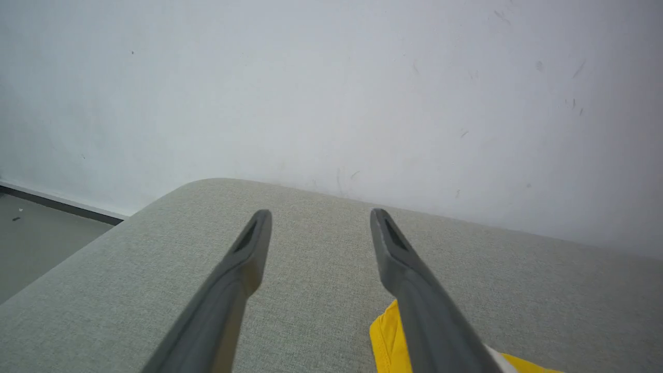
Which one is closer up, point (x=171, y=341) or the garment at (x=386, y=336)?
point (x=171, y=341)
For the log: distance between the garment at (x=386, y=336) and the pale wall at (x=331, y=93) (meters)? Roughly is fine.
0.45 meters
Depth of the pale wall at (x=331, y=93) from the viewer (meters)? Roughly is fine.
0.53 meters
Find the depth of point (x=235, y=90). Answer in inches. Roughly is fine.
23 inches
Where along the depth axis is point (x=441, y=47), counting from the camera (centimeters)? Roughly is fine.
45 centimeters
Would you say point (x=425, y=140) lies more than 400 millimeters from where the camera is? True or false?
true
